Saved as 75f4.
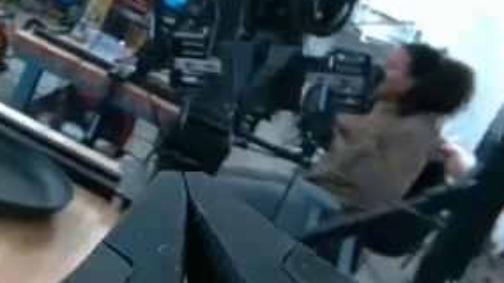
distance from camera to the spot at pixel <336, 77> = 532 mm.
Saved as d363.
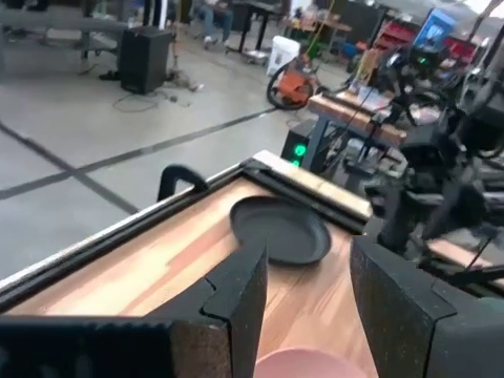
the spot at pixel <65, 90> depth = 2884 mm.
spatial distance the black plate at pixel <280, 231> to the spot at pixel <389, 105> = 1371 mm.
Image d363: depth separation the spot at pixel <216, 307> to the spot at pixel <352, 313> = 455 mm.
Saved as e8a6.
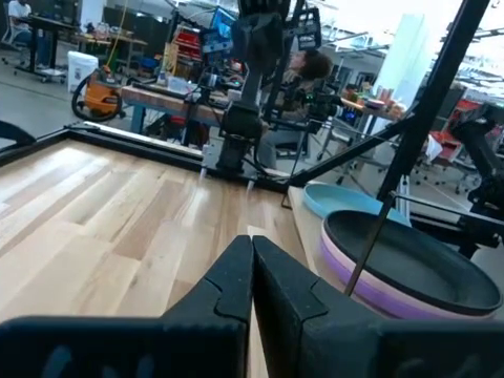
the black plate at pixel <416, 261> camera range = 473 mm.
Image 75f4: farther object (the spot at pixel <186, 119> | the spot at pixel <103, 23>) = The spot at pixel <103, 23>.
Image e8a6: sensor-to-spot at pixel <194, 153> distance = 799 mm.
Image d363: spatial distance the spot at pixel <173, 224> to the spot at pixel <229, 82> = 3791 mm.
